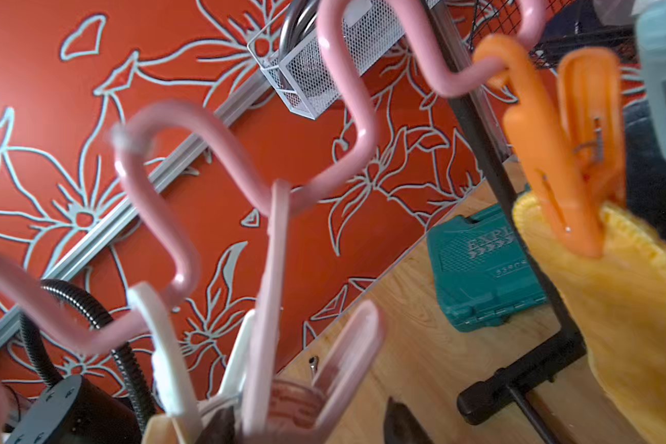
Prompt: Where in the image can you see a pink peg?
Response: (x=348, y=353)

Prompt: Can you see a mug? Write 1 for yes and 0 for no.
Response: 0

